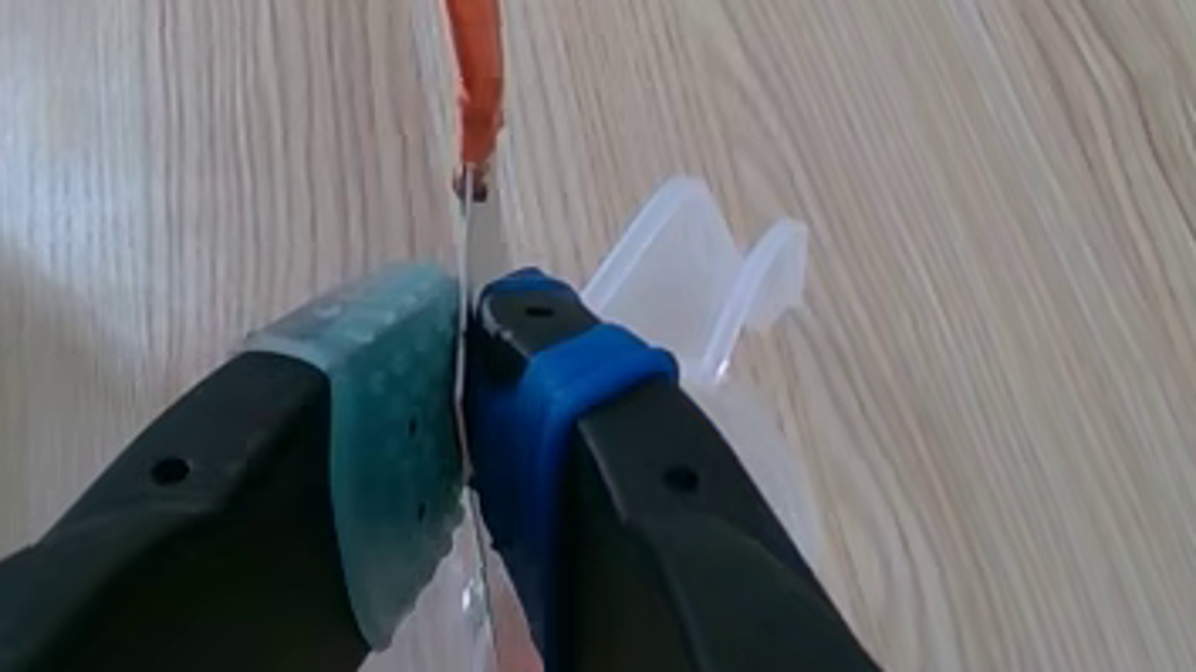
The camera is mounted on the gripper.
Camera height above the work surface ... 0.30 meters
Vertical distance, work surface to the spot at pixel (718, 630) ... 0.22 meters
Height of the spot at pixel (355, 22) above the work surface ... 0.00 meters
